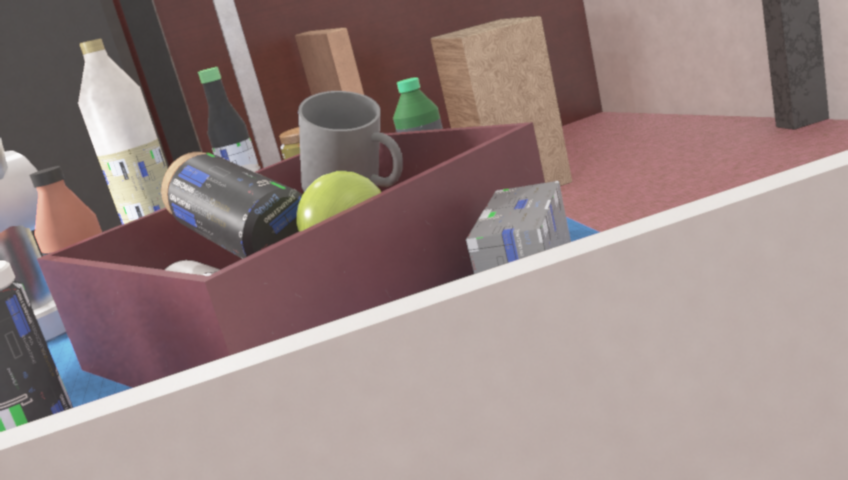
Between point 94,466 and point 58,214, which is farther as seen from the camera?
point 58,214

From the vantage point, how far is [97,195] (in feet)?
7.62

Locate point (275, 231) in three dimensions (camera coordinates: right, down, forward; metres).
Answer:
(-0.133, -0.008, 0.731)

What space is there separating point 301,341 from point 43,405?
1.155ft

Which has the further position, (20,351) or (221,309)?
(20,351)

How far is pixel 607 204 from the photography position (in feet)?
9.55

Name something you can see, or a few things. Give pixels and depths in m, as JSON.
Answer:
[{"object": "jar", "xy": [230, 203], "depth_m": 0.729}]

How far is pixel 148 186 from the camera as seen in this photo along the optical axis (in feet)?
3.91

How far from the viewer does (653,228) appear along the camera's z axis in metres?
0.42

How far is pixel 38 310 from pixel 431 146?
1.581 ft

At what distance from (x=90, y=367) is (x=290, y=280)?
294 millimetres

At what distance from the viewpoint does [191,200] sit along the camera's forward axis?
2.510 ft

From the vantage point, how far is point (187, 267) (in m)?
0.80

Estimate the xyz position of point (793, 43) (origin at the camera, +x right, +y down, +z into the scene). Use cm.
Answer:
(142.4, -75.7, 314.8)

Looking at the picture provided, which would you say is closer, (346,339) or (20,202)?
(346,339)

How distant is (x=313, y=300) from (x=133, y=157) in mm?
656

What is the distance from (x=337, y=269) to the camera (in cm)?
65.1

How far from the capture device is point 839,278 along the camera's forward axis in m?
0.46
